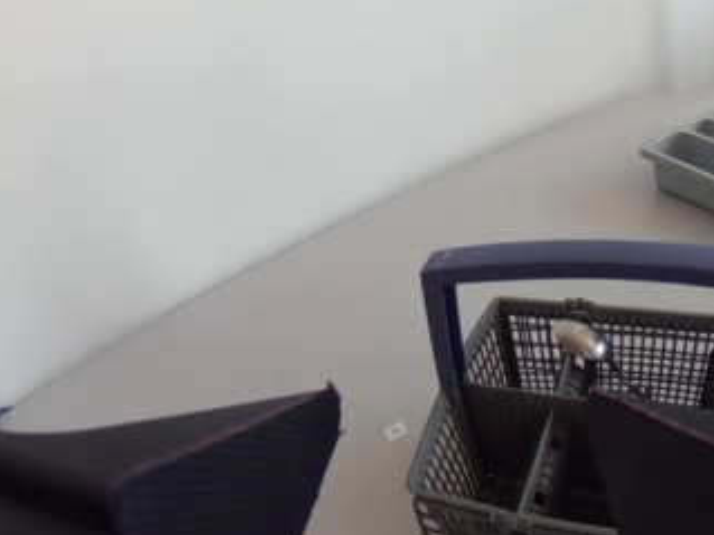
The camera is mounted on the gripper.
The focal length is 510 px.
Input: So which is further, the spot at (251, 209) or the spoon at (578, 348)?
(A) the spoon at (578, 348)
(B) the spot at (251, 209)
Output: B
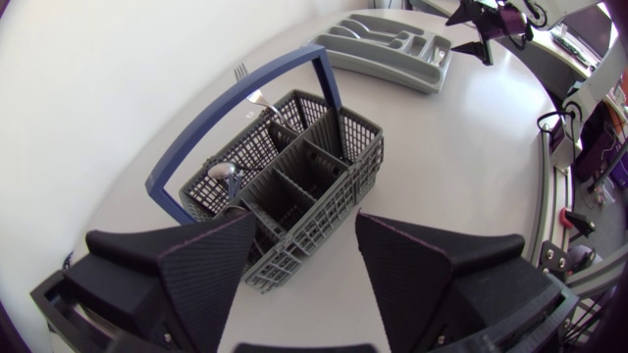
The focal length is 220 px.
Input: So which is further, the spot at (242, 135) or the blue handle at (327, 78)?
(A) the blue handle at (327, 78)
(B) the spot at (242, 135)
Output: B
